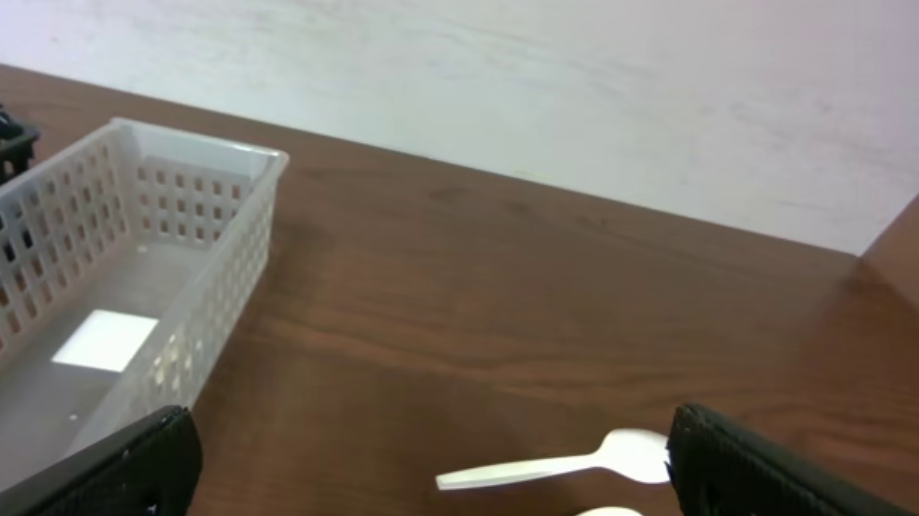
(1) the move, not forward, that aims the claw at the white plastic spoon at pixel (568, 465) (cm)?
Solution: right 8.4 cm, then down 16.0 cm
